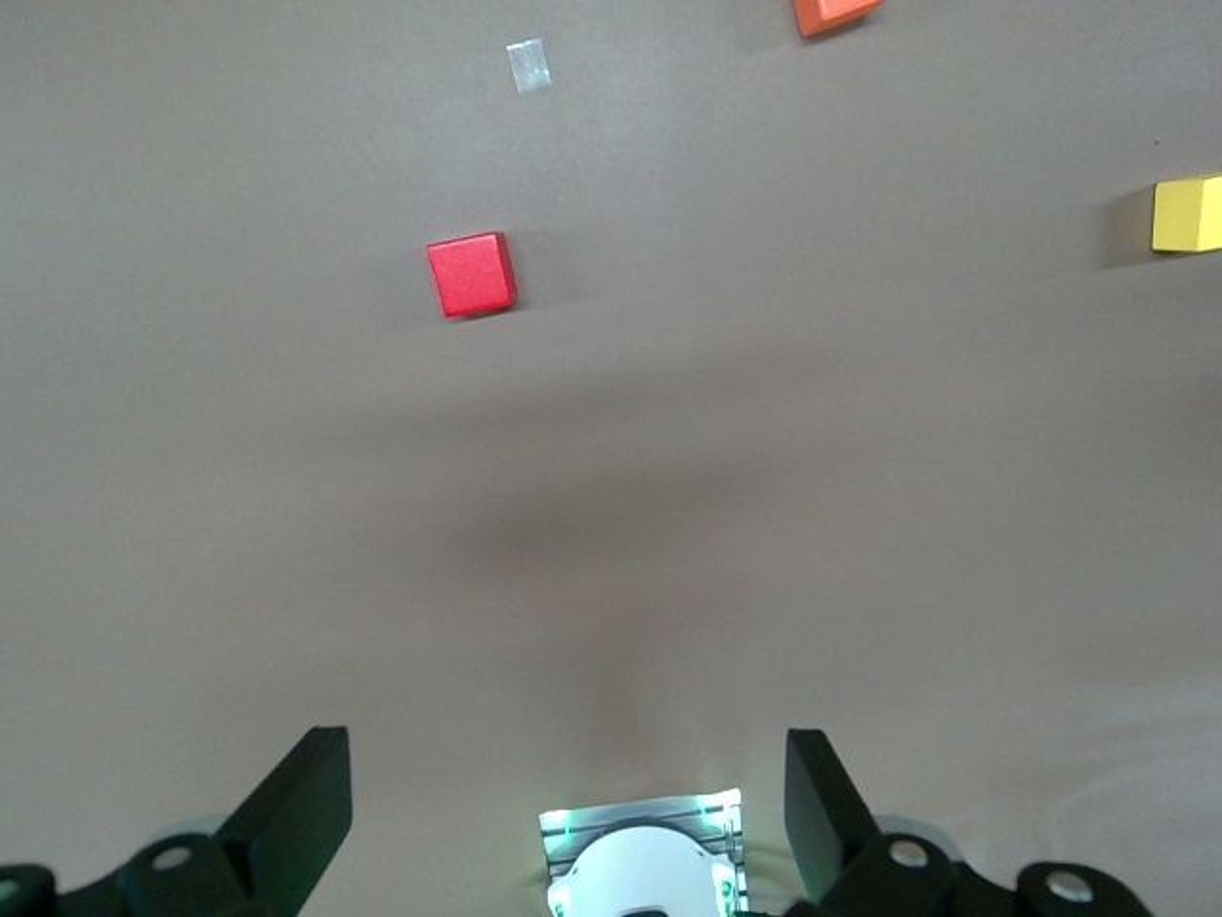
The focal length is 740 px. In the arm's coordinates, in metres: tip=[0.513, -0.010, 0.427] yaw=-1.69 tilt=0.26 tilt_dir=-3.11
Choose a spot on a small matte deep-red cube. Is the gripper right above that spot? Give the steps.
Small matte deep-red cube: pixel (472, 268)
Spot straight below the gripper: (578, 357)
Offset right in the image ≈ -0.069 m
Offset up in the image ≈ 0.072 m
Image right, in the arm's axes = (cos(yaw), sin(yaw)) = (cos(-1.69), sin(-1.69)) = (-0.119, -0.993)
Image up, in the arm's axes = (-sin(yaw), cos(yaw)) = (0.993, -0.119)
Move = offset right · image right + offset up · image up = -0.069 · (-0.119, -0.993) + 0.072 · (0.993, -0.119) = (0.080, 0.060) m
New position = tip + move = (0.513, -0.010) + (0.080, 0.060) = (0.593, 0.050) m
Distance to move = √(0.080² + 0.060²) = 0.100 m
Lined up (within 0.02 m)? 0.100 ≥ 0.02, so no
